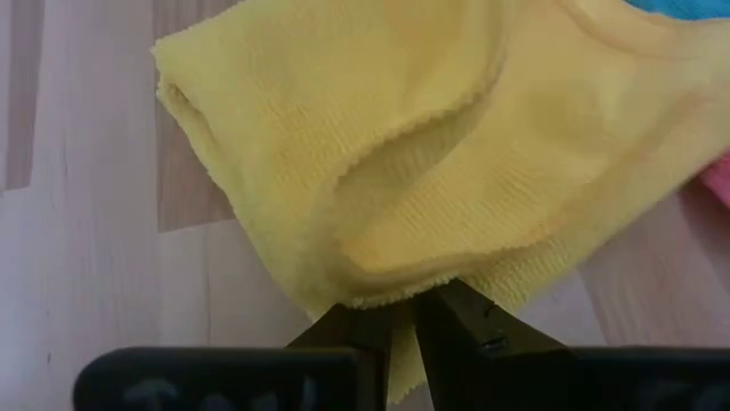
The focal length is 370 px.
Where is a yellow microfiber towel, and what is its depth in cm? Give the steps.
Pixel: (437, 138)
Opposite edges: (201, 159), (712, 159)
Span in pixels = 712 - 201 = 511 px
True span ≈ 16.0 cm
Depth = focal length · true span / span in pixels = 370 · 16.0 / 511 = 11.6 cm
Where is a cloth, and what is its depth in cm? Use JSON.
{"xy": [713, 175], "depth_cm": 12.2}
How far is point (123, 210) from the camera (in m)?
0.123
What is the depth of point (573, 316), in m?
0.114
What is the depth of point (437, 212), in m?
0.109
